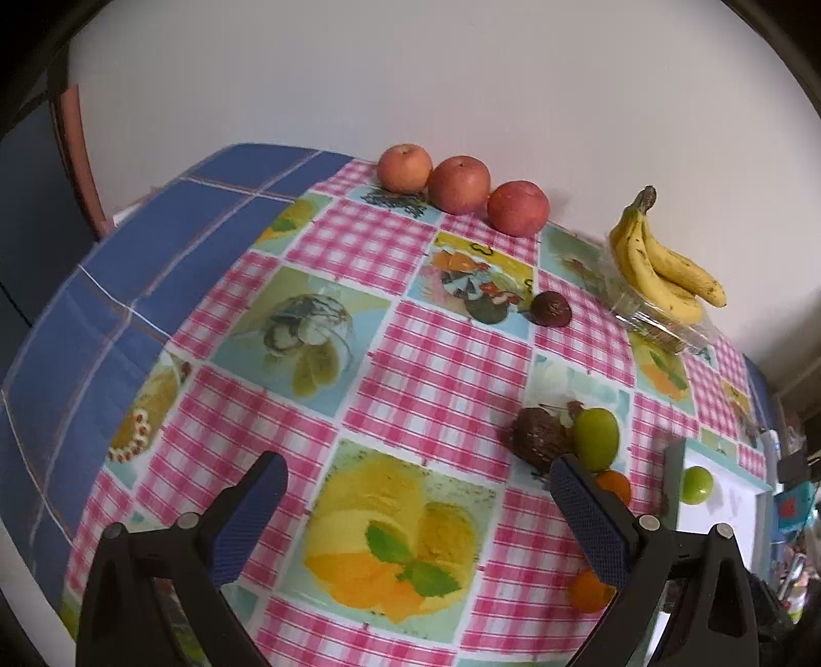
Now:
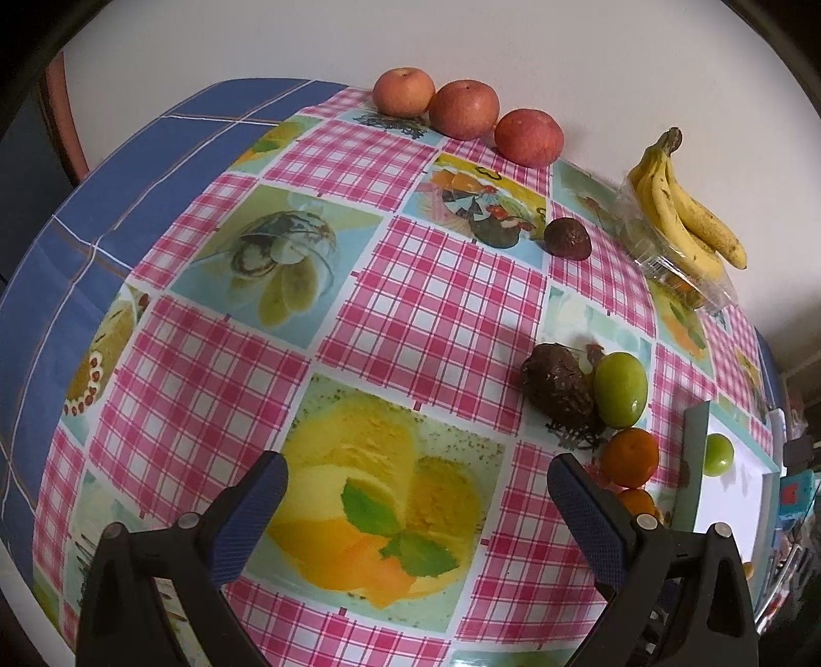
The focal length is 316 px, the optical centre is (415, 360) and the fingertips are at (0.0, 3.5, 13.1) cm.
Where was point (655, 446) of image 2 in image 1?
[634, 483]
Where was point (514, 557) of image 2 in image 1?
[507, 580]
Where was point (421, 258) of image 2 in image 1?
[424, 338]
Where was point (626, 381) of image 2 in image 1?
[599, 433]
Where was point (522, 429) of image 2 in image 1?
[511, 477]
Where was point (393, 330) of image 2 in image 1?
[402, 401]
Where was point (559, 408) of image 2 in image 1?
[540, 459]
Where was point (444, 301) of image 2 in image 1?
[444, 375]
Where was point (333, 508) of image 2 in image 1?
[359, 543]
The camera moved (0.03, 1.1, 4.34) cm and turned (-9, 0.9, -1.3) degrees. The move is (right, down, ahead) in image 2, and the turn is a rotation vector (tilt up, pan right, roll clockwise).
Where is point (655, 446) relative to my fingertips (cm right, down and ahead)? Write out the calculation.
In image 1: (634, 483)
Lens distortion: too large to triangulate
Depth by eye ≈ 14.7 cm
Right of the camera ≈ 14.7 cm
Down from the camera ≈ 5.3 cm
Offset = (right, down, depth) - fingertips = (14.7, 5.3, 14.7) - (0.0, 3.5, 13.1) = (14.7, 1.8, 1.6) cm
Between the fingers? no
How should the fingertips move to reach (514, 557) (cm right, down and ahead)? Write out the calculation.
In image 1: (507, 580)
Lens distortion: too large to triangulate
Depth by eye ≈ 14.3 cm
Right of the camera ≈ 5.4 cm
Down from the camera ≈ 10.8 cm
Offset = (right, down, depth) - fingertips = (5.4, 10.8, 14.3) - (0.0, 3.5, 13.1) = (5.4, 7.3, 1.2) cm
Between the fingers? no
